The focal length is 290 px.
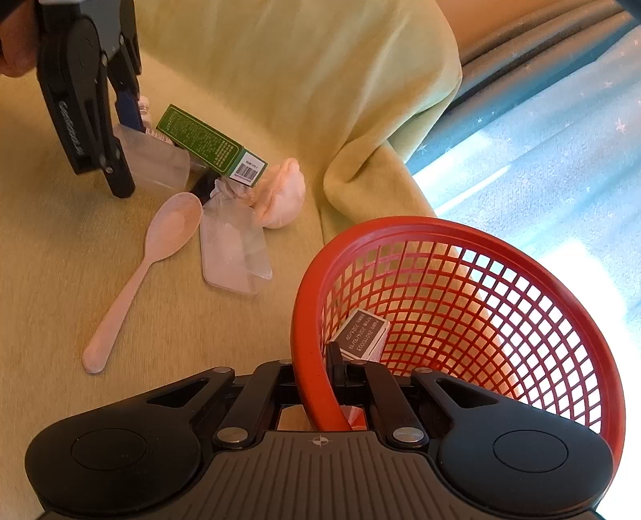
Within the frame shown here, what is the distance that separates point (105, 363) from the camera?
0.429ft

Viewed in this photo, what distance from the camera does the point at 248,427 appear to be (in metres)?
0.060

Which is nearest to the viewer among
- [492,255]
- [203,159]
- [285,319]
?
[492,255]

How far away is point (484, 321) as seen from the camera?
198 mm

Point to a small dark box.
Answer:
(362, 334)

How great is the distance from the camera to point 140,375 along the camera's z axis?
14.8cm

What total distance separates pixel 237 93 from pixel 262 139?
94mm

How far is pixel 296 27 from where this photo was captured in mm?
339

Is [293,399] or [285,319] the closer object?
[293,399]

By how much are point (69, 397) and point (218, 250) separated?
6.70 inches

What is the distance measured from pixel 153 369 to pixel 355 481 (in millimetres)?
153

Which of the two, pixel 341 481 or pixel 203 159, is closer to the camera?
pixel 341 481

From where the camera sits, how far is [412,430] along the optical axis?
59 mm

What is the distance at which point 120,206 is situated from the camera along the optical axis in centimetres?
18.7

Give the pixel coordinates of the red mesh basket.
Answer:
[500,320]

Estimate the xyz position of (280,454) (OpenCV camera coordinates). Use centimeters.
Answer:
(-0.6, 3.3, 5.2)

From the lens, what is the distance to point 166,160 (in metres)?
0.224

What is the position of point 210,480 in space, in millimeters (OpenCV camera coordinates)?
(-18, 35, 43)

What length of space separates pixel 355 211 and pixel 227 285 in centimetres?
28.7
